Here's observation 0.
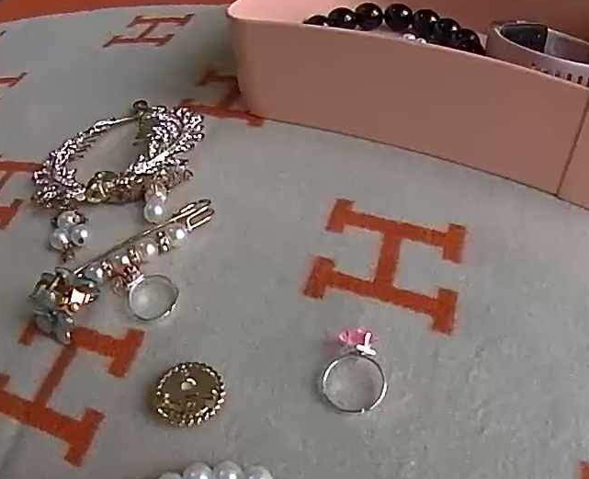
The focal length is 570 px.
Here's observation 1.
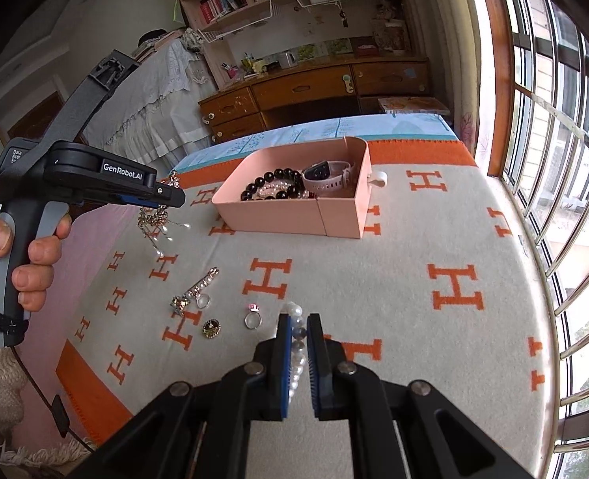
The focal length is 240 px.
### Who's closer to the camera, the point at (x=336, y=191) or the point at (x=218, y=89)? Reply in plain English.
Between the point at (x=336, y=191) and the point at (x=218, y=89), the one closer to the camera is the point at (x=336, y=191).

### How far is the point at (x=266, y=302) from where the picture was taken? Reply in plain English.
The distance between the lens and the point at (x=266, y=302) is 21.3 centimeters.

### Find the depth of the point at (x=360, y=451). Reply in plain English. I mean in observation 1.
The depth of the point at (x=360, y=451) is 3.9 centimeters.

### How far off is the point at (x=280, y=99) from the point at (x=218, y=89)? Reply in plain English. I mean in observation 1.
The point at (x=218, y=89) and the point at (x=280, y=99) are 59.3 centimeters apart.

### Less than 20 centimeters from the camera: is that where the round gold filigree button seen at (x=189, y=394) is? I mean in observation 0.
yes

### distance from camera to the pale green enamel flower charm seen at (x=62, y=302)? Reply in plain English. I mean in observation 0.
In camera coordinates, the pale green enamel flower charm seen at (x=62, y=302) has a depth of 16.4 centimeters.

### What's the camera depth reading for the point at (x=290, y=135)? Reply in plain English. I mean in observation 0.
In camera coordinates, the point at (x=290, y=135) has a depth of 22.5 centimeters.

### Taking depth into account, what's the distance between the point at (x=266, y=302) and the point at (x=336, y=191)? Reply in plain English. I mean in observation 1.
Measured point to point, the point at (x=266, y=302) and the point at (x=336, y=191) are 14.7 centimeters apart.

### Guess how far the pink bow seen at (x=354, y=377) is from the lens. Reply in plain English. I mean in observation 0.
The camera sees the pink bow seen at (x=354, y=377) at a depth of 14.6 centimeters.

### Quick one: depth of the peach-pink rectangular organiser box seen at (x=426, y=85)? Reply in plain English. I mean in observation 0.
Looking through the camera, the peach-pink rectangular organiser box seen at (x=426, y=85) is about 19.1 centimeters away.

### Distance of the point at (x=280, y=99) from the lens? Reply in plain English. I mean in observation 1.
In camera coordinates, the point at (x=280, y=99) has a depth of 104.5 centimeters.

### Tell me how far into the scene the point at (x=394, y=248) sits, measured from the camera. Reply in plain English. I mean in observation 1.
The distance from the camera to the point at (x=394, y=248) is 21.0 centimeters.

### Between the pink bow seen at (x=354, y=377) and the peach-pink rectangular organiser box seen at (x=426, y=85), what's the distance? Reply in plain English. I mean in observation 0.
The distance from the pink bow seen at (x=354, y=377) to the peach-pink rectangular organiser box seen at (x=426, y=85) is 10.7 centimeters.

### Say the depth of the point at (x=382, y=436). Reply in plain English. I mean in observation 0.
From the lens, the point at (x=382, y=436) is about 13.3 centimeters away.

